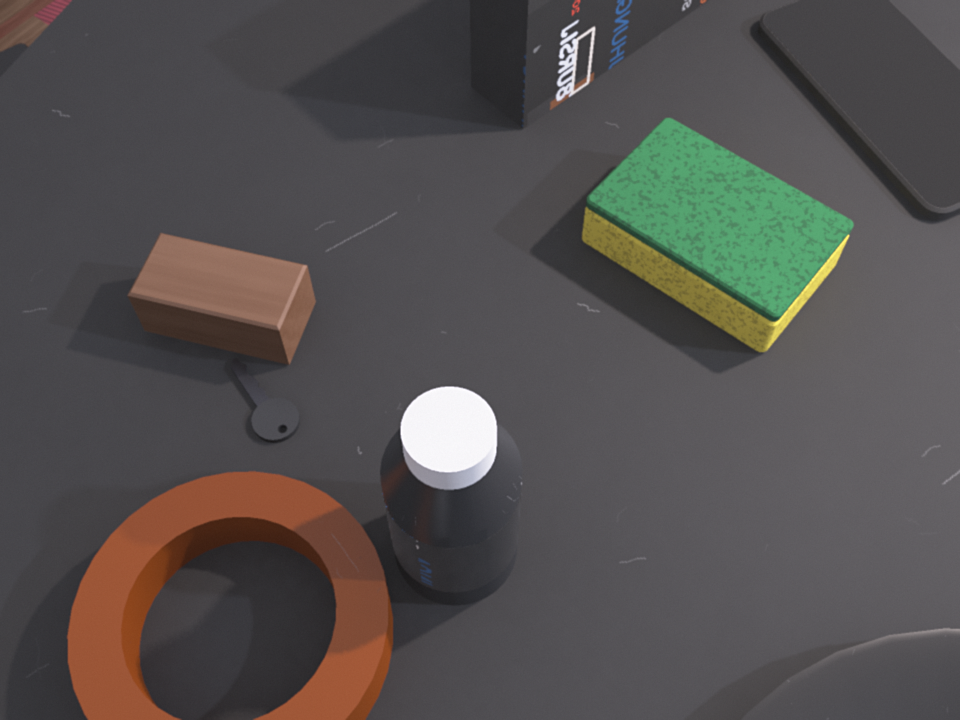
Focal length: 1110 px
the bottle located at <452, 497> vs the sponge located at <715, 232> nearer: The bottle.
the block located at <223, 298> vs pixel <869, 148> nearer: The block located at <223, 298>.
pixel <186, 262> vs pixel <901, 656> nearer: Pixel <901, 656>.
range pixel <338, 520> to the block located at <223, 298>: 110 millimetres.
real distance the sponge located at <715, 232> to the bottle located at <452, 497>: 189 millimetres.
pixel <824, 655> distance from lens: 409 millimetres.
